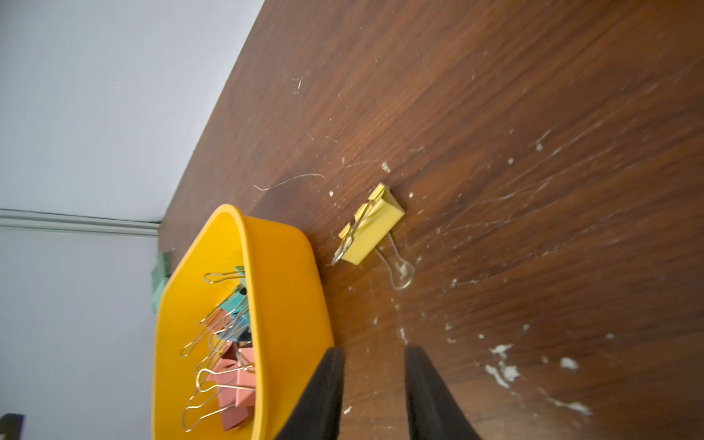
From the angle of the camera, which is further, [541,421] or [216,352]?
[216,352]

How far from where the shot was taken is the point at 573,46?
0.373ft

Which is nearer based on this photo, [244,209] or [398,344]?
[398,344]

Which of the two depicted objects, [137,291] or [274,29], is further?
[137,291]

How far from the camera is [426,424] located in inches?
2.63

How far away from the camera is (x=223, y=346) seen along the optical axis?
0.281 meters

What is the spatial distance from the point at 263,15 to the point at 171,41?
151 mm

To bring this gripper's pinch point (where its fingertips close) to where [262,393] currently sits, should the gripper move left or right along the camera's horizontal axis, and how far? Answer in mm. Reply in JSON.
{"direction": "left", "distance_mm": 52}

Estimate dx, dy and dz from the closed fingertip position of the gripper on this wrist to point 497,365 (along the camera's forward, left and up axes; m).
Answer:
(0.023, -0.064, -0.014)

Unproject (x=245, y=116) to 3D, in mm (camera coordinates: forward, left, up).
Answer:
(362, 171, 144)

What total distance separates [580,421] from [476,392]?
1.54 inches

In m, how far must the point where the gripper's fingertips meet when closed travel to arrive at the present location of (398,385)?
0.072

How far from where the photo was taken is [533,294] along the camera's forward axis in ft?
0.368

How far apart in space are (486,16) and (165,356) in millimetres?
420

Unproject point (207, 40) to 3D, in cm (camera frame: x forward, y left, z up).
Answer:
(38.7, 24.3, 26.7)

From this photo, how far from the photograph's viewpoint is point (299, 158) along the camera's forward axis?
9.94 inches

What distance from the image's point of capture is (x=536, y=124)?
120mm

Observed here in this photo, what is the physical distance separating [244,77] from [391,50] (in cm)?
29.3

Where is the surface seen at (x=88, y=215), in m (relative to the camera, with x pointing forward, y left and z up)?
(0.629, 0.699, 0.017)

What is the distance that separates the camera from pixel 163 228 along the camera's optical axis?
662 mm

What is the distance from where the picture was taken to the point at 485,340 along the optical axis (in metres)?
0.123

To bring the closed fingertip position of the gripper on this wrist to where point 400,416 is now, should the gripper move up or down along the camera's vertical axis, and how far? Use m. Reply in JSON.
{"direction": "down", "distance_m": 0.057}

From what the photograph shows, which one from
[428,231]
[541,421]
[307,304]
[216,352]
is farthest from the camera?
[216,352]

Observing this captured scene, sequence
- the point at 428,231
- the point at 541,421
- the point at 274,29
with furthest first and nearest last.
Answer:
the point at 274,29 → the point at 428,231 → the point at 541,421

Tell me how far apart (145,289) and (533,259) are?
885mm

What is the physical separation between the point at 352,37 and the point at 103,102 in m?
0.482

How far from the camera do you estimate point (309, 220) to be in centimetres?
22.8
